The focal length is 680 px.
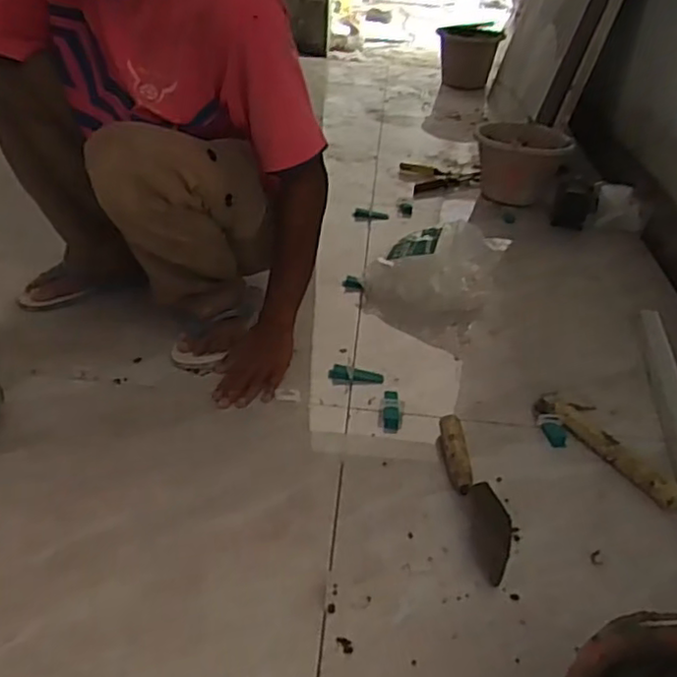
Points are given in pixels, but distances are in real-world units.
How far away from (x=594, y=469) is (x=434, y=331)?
1.436 feet

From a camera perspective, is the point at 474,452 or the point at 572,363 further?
the point at 572,363

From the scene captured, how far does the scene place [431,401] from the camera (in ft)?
3.448

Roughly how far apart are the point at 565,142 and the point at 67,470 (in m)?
1.393

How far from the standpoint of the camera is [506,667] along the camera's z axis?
0.706m

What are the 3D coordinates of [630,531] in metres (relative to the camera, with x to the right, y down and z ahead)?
(0.367, 0.243, 0.854)

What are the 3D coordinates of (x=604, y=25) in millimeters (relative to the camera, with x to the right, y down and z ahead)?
(666, -784, 1700)

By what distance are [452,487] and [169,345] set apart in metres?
0.505

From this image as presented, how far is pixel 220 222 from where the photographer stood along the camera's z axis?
0.966 meters

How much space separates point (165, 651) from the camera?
0.696m

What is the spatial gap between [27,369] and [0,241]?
2.716 feet

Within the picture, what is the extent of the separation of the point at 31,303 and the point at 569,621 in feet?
3.232

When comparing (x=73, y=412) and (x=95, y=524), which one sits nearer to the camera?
(x=95, y=524)

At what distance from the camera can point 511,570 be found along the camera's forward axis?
0.803 m

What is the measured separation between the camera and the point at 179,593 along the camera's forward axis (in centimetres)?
76.7

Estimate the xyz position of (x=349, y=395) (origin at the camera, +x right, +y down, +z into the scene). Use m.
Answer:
(0.018, 0.089, 1.065)

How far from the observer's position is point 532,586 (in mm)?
785

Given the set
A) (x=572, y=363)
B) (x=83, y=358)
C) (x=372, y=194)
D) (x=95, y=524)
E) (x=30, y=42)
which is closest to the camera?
(x=95, y=524)

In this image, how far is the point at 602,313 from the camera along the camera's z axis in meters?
1.482

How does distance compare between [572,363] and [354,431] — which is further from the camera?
[572,363]

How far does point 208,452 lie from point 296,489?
14.0 centimetres

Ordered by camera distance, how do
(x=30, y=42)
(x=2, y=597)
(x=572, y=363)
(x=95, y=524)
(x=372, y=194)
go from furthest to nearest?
(x=372, y=194) → (x=572, y=363) → (x=30, y=42) → (x=95, y=524) → (x=2, y=597)

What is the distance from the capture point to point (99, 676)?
0.664 metres
